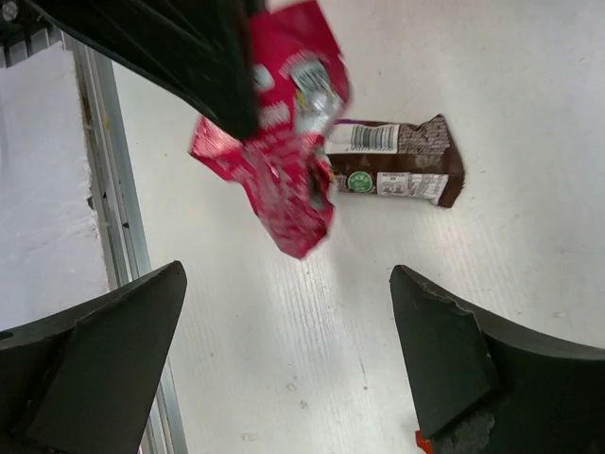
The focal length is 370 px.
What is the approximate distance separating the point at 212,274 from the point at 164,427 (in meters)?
0.14

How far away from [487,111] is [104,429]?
0.27m

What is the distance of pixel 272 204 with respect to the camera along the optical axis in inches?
5.92

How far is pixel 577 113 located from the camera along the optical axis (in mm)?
232

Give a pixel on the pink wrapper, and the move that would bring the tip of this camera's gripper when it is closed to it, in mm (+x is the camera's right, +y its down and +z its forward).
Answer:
[284,142], offset (0, -49, -16)

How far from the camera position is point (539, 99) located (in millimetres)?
238

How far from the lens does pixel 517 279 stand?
236 millimetres

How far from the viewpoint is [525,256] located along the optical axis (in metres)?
0.24

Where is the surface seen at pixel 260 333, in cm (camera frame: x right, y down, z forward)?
(-3.3, 7.7, 28.4)

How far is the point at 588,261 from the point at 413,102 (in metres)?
0.15

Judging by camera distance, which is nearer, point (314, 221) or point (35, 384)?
point (35, 384)

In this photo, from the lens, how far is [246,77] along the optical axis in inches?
4.85

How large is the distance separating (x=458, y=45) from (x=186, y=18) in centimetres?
21.0

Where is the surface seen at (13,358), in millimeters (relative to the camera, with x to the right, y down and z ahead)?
(-49, 21, 62)

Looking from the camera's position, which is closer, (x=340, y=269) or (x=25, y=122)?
(x=340, y=269)

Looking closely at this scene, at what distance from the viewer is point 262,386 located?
0.923ft

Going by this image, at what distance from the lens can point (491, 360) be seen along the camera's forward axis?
7.2cm

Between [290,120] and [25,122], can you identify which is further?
[25,122]
